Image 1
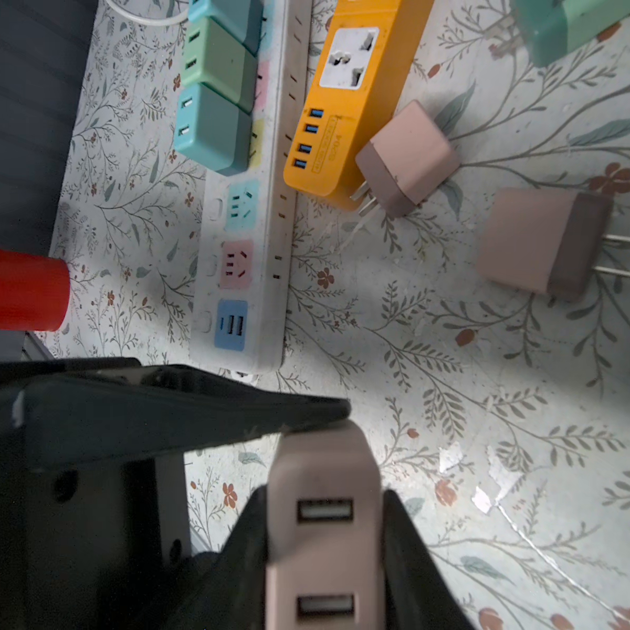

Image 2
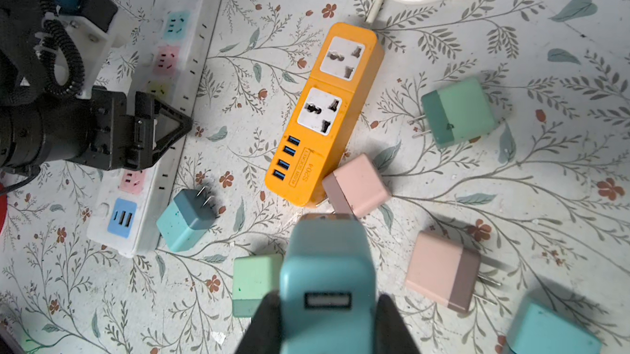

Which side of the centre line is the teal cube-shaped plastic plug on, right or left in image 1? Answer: left
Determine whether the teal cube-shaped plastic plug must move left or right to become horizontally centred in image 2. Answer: left
